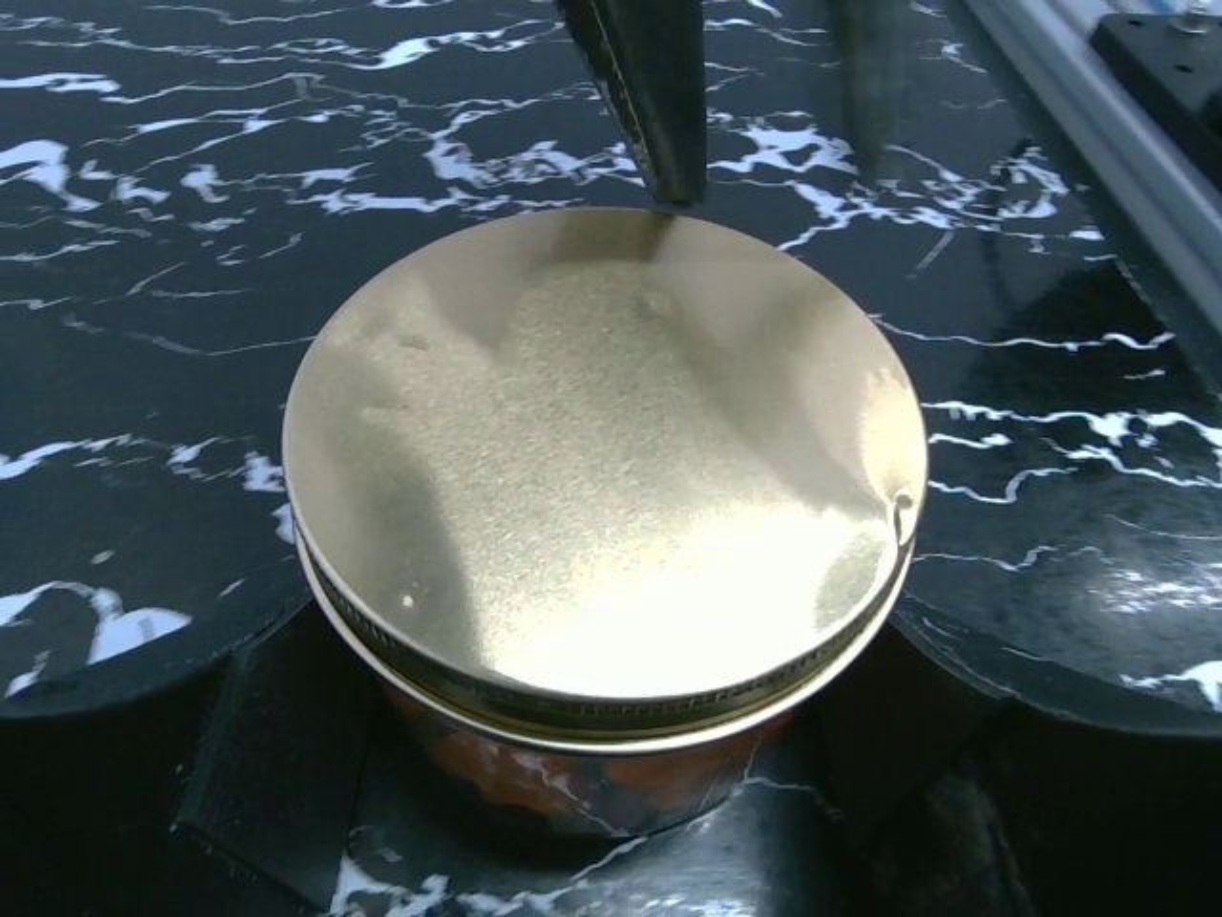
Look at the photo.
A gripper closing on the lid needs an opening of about 7.8 centimetres.
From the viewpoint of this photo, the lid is 9.1 centimetres away.
